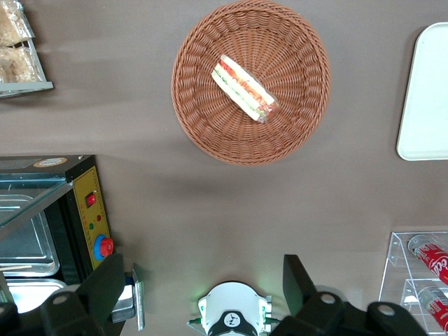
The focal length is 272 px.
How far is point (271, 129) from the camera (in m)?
0.569
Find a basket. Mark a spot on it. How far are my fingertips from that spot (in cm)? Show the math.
Where the fingertips would meet: at (205, 258), depth ≈ 16.3 cm
Basket: at (203, 119), depth ≈ 56.3 cm
Ahead = object depth - fingertip depth = 56.3 - 16.3 = 40.0 cm
Right of the fingertips ≈ -3.5 cm
Down from the fingertips ≈ -16.1 cm
Total distance = sqrt(ahead^2 + right^2 + down^2) = sqrt(40.0^2 + (-3.5)^2 + (-16.1)^2) = 43.3 cm
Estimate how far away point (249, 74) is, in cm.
46.7
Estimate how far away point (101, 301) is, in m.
0.121
